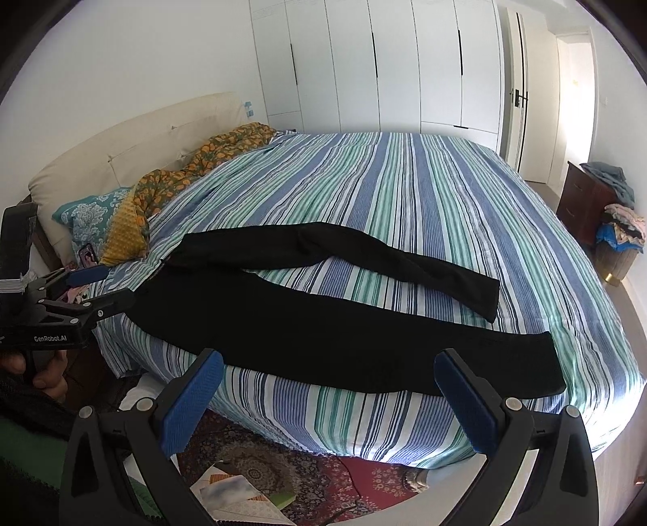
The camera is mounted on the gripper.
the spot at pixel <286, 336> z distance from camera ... 0.40 metres
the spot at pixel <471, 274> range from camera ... 0.46 metres
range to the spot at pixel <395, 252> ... 0.49 metres
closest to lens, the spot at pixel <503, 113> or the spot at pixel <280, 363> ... The spot at pixel <280, 363>
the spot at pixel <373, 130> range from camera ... 2.13 metres
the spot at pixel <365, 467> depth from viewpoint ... 0.59 metres
